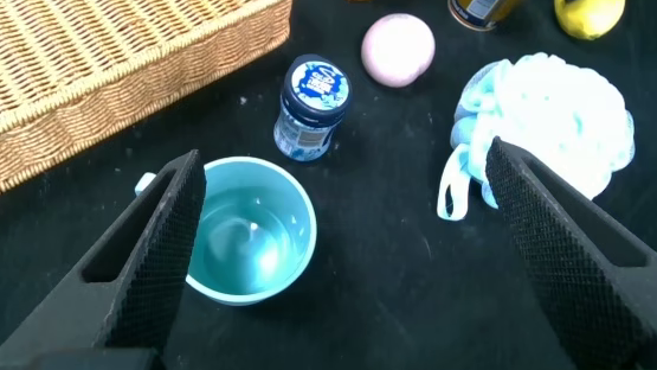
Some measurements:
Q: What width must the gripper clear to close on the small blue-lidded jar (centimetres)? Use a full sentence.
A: The span of the small blue-lidded jar from edge to edge is 4.5 centimeters.
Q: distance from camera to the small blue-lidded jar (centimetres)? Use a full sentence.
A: The small blue-lidded jar appears at a camera distance of 25.9 centimeters.
